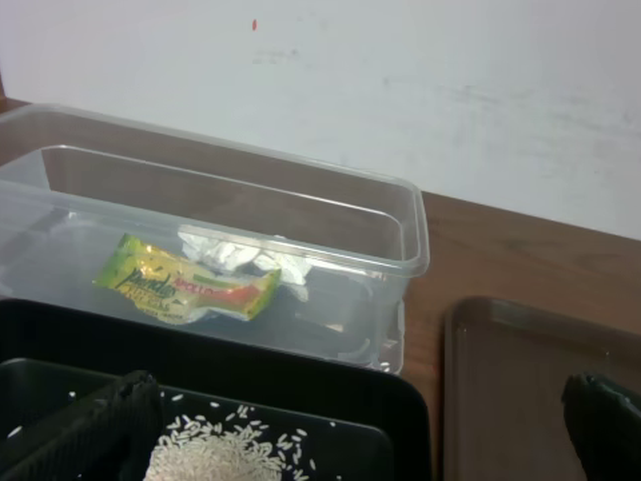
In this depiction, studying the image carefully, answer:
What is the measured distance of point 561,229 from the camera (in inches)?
22.27

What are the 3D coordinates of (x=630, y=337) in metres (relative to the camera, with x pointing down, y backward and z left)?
(0.089, -0.369, -0.284)

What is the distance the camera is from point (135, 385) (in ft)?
0.294

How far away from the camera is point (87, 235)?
271mm

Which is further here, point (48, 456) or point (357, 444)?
point (357, 444)

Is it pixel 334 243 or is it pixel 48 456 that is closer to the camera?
pixel 48 456

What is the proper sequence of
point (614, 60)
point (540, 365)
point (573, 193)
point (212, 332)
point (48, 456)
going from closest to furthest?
point (48, 456), point (212, 332), point (540, 365), point (614, 60), point (573, 193)

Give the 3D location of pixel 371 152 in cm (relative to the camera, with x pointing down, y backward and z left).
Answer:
(-12.3, -60.7, -7.3)

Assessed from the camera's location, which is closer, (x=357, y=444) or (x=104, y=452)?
(x=104, y=452)

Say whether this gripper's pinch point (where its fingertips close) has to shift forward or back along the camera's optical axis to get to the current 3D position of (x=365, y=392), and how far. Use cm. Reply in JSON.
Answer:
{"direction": "forward", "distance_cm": 16.7}

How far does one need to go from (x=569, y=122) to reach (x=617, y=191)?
0.427 feet

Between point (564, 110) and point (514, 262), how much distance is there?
22.4 centimetres

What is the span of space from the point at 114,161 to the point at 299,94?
28.3 cm

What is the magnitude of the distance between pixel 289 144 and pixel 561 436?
1.581 feet

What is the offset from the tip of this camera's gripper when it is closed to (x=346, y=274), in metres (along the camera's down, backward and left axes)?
(-0.013, -0.172, -0.008)

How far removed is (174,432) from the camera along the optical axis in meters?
0.252

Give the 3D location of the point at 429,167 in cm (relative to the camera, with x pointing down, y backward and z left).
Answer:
(-10.3, -60.3, -15.5)

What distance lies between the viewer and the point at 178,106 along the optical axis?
623mm

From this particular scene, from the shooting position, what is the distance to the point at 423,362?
32.7 centimetres

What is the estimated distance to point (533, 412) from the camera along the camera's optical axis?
0.295 m

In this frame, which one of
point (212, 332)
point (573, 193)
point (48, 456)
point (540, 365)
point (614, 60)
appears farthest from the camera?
point (573, 193)

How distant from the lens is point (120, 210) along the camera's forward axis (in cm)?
25.6

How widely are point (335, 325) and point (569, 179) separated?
0.460m

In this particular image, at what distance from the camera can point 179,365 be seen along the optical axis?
27.2 cm

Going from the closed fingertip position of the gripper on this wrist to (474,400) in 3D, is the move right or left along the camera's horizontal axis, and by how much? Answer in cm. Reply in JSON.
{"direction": "right", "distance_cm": 10.2}

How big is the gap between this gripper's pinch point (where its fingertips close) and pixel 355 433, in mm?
190

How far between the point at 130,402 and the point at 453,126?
55.9 cm
